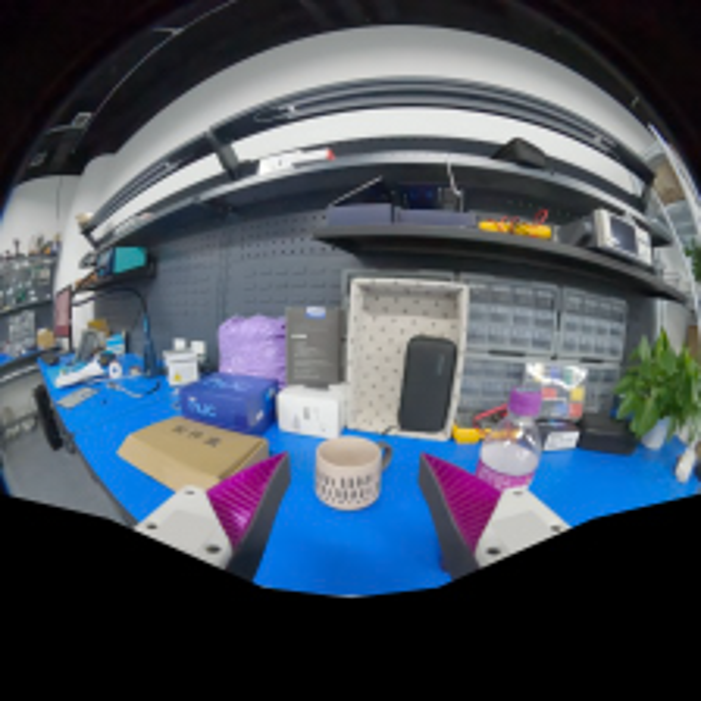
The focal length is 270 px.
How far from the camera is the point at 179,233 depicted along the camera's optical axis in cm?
102.5

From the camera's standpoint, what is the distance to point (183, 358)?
2.802ft

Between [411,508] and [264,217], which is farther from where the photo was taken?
[264,217]

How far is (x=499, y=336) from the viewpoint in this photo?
593mm

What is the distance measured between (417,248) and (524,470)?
631 millimetres

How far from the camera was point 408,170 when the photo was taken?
0.589m

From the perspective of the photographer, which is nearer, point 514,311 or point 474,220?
point 474,220

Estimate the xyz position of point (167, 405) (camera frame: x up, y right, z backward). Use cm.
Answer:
(-16.7, -55.3, -67.3)

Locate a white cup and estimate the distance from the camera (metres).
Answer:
(348, 474), 0.335 metres

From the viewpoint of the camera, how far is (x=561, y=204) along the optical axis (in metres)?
0.550

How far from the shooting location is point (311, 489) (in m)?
0.403

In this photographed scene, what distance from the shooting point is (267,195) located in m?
0.800

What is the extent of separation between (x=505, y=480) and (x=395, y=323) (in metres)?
0.487

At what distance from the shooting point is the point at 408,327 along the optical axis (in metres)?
0.631

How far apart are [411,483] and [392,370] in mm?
293

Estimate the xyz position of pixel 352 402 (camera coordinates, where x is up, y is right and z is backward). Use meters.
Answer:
(-0.120, 0.001, -0.620)

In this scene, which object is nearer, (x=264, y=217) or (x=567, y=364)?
(x=567, y=364)

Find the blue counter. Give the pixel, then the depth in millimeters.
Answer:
(377, 549), 278 millimeters

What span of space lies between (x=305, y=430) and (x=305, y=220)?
26.58 inches
